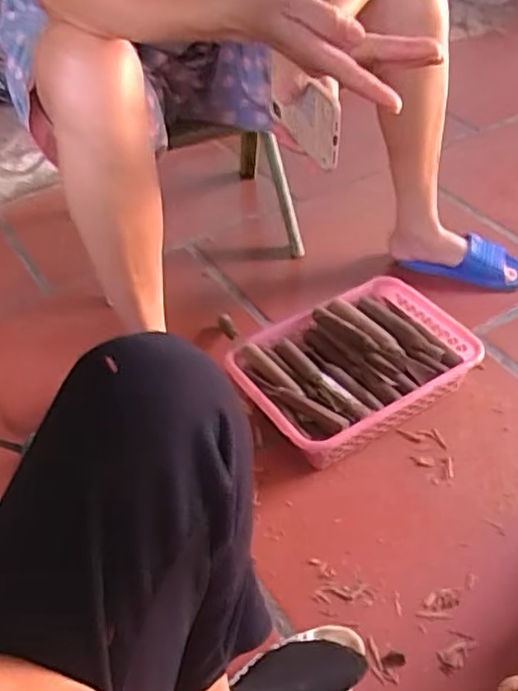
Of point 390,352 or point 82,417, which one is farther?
point 390,352

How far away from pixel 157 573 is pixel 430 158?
2.628 feet

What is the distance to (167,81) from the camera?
97.1cm

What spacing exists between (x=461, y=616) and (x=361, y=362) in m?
0.37

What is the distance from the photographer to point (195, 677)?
48.7cm

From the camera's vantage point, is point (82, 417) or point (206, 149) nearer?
point (82, 417)

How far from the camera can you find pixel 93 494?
0.39 meters

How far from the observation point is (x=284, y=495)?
0.84 m

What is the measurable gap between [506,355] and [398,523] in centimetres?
35.9

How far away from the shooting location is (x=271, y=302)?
1.19 metres

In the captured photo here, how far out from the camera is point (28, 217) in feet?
4.51

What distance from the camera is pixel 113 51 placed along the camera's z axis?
67.6cm

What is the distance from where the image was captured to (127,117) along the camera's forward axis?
68.0cm

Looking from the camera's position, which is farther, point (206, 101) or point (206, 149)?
point (206, 149)

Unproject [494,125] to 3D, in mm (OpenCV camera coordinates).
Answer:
(553, -502, 1520)

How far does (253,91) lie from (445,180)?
48.6cm

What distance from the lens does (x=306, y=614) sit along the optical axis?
70.9 centimetres

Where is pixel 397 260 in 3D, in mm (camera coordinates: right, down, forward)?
(248, -144, 1140)

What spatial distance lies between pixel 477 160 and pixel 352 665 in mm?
1096

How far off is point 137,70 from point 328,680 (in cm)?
64.4

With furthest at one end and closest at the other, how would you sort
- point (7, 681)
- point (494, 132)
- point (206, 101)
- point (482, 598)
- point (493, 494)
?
point (494, 132)
point (206, 101)
point (493, 494)
point (482, 598)
point (7, 681)

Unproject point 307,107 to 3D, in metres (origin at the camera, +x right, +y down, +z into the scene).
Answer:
(0.057, -0.252, 0.737)

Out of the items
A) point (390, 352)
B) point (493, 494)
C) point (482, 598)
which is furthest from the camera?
point (390, 352)
